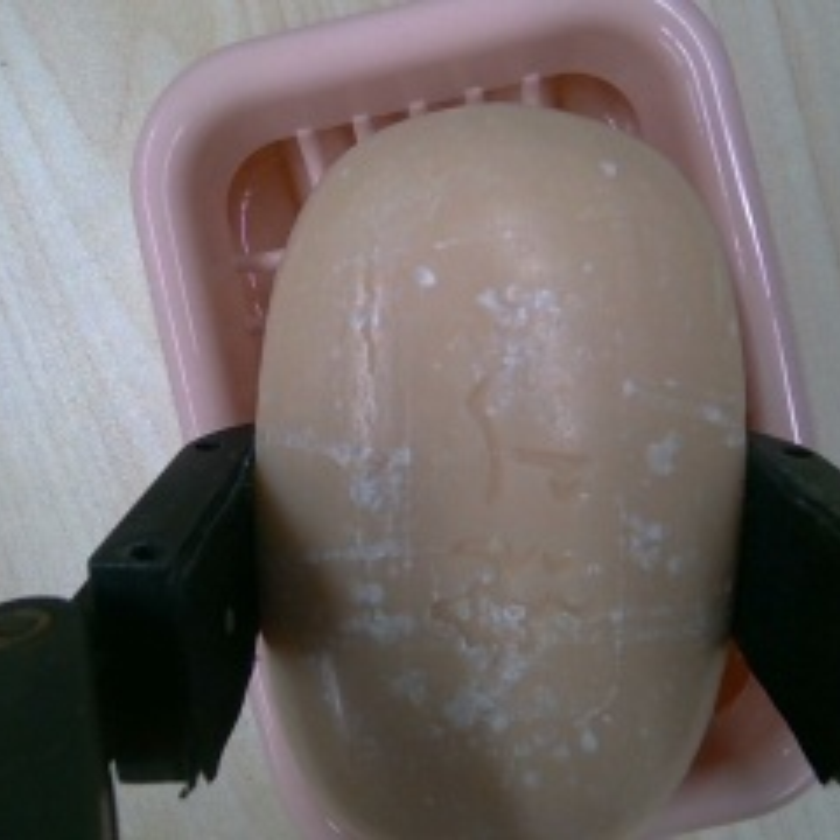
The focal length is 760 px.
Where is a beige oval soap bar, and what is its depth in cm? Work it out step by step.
Position in the image: (502, 453)
Endpoints: (260, 472), (740, 472)
Apparent span = 740 - 260 = 480 px
Actual span ≈ 4.8 cm
Distance = focal length × actual span / apparent span = 760 × 4.8 / 480 = 7.6 cm
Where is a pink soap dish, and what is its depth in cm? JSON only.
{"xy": [278, 99], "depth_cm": 10.5}
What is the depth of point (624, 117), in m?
0.110
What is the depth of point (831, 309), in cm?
13.7
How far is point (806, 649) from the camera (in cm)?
7.3
